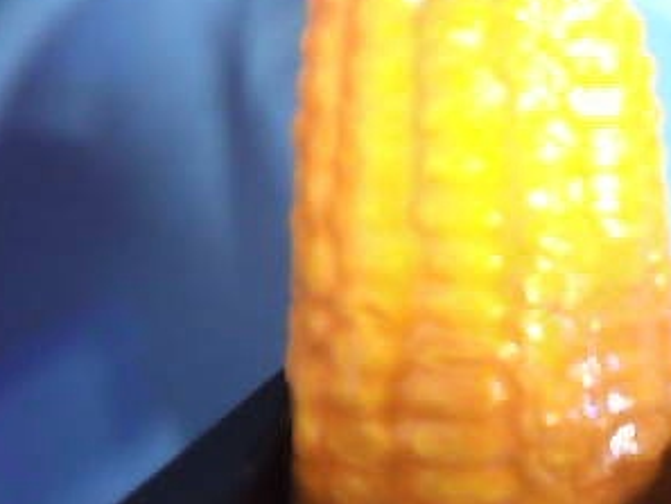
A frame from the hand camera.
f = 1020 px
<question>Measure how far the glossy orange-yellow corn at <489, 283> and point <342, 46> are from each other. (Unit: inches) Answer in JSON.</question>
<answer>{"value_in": 1.0}</answer>
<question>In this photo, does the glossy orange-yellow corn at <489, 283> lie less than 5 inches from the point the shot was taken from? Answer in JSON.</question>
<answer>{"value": true}</answer>
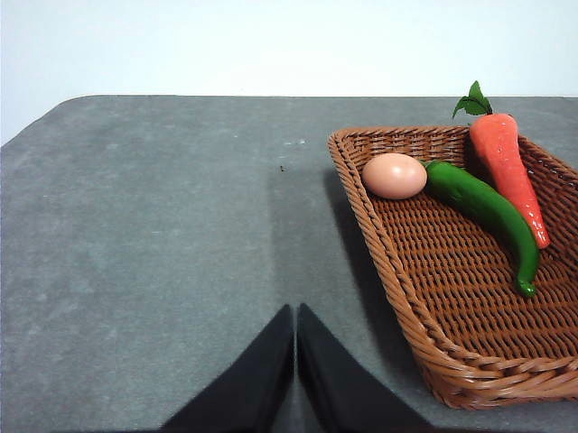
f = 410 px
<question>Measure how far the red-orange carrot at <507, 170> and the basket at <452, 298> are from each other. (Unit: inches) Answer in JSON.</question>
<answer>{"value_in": 5.9}</answer>
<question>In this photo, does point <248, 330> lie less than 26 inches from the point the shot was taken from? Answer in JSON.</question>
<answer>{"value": true}</answer>
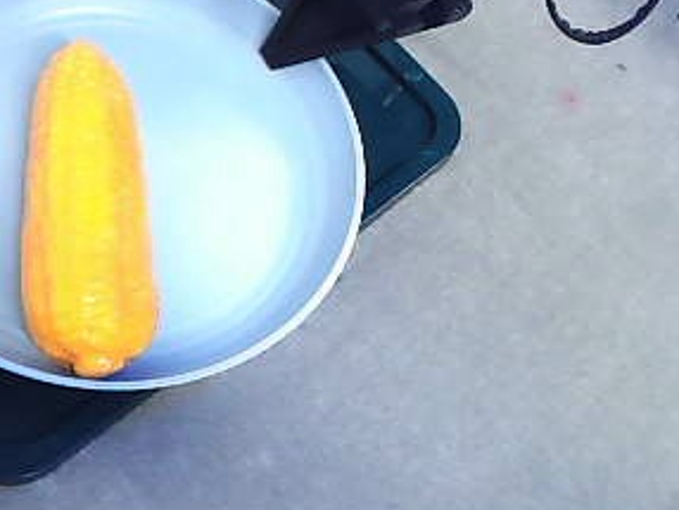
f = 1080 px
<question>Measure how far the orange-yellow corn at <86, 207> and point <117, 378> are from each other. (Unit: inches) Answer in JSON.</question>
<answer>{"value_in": 2.5}</answer>
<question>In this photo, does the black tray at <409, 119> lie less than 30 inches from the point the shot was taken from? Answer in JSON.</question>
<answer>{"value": true}</answer>
